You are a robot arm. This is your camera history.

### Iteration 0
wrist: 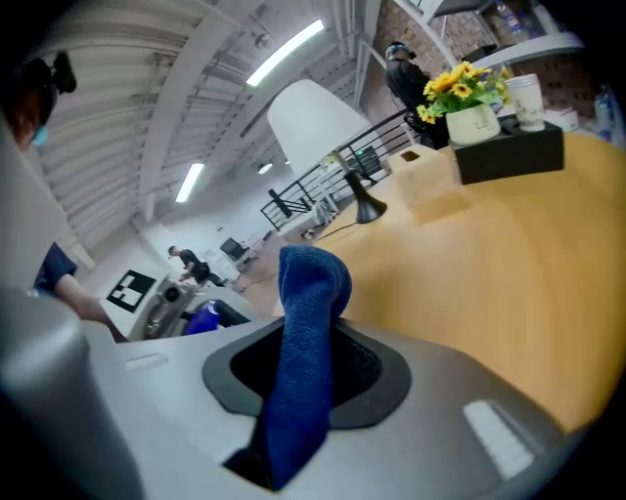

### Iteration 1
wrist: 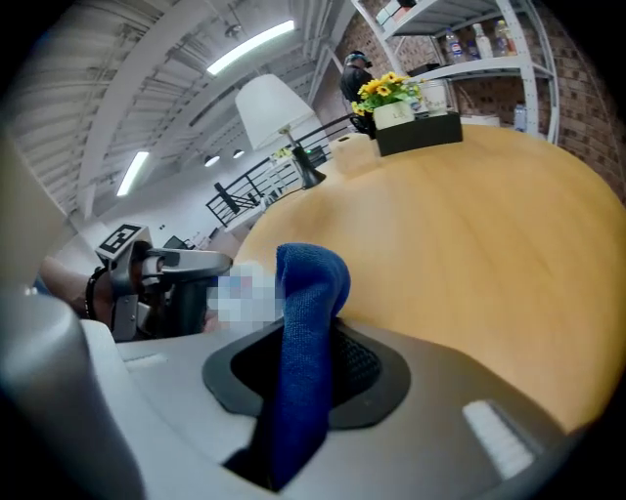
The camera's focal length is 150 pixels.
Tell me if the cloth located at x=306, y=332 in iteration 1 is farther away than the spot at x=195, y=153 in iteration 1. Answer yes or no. No.
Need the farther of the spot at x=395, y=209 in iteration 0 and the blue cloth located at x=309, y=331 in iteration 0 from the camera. The spot at x=395, y=209 in iteration 0.
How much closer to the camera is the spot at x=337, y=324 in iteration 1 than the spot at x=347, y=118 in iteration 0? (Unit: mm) 143 mm.
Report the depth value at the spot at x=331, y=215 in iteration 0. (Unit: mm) 2564 mm.
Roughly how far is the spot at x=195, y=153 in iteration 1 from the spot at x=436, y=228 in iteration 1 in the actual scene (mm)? 5702 mm.
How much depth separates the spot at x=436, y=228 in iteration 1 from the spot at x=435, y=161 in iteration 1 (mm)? 93 mm.
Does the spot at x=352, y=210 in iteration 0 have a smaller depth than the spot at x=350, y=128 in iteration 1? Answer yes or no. Yes.
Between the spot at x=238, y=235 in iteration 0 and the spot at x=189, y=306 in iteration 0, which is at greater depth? The spot at x=238, y=235 in iteration 0.
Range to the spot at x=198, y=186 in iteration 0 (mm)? 3568 mm.
